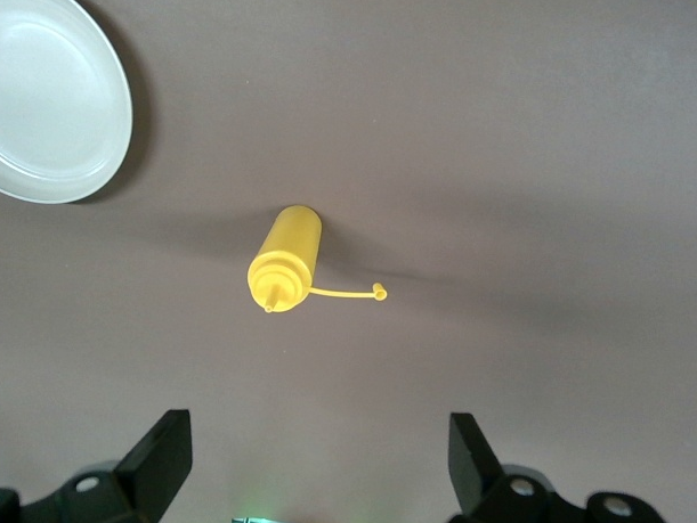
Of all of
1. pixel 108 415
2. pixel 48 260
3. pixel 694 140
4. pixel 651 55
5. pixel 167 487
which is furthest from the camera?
pixel 108 415

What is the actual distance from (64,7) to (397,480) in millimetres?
629

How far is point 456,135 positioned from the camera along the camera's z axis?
41.3 cm

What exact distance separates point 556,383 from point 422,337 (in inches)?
6.76

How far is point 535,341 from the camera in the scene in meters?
0.49

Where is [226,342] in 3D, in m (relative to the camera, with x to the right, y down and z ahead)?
(-0.142, 0.094, 0.514)

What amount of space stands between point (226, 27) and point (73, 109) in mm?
167

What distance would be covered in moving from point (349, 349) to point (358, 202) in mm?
174

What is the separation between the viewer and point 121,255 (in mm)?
478

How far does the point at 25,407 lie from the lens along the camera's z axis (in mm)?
566

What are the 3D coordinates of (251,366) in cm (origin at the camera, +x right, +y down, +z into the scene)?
(-11.5, 12.5, 52.6)

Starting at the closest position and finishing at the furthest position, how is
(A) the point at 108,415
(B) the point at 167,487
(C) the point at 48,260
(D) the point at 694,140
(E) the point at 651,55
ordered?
(B) the point at 167,487 → (E) the point at 651,55 → (D) the point at 694,140 → (C) the point at 48,260 → (A) the point at 108,415

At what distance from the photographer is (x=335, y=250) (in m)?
0.46

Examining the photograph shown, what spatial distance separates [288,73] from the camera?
0.40 meters

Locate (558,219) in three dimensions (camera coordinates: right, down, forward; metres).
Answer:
(0.212, -0.043, 0.441)

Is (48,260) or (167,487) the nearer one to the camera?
(167,487)

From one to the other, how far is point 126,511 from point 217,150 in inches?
14.89

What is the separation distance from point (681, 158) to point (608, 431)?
334 mm

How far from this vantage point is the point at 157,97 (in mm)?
414

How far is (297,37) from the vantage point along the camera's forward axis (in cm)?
38.9

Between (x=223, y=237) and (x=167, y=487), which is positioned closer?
(x=167, y=487)

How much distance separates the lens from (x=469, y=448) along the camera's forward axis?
0.401 ft

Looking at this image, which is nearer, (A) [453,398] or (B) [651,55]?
(B) [651,55]
